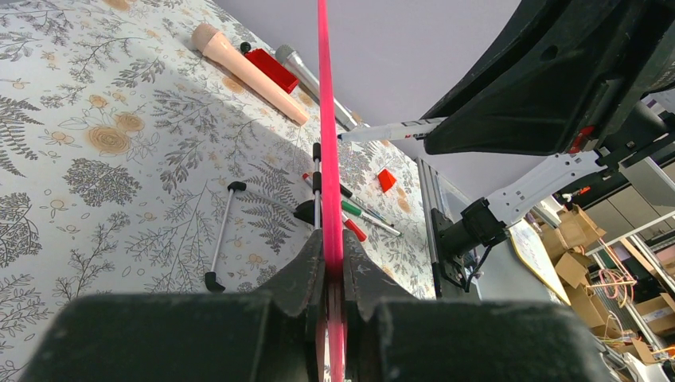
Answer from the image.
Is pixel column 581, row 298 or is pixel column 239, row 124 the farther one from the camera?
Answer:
Pixel column 581, row 298.
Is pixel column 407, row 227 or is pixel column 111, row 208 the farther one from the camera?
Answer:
Pixel column 407, row 227.
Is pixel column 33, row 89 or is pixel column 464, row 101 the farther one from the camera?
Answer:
Pixel column 33, row 89.
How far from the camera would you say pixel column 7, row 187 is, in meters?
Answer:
Roughly 0.277 metres.
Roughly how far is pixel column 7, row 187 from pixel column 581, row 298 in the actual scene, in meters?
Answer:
Roughly 3.680 metres.
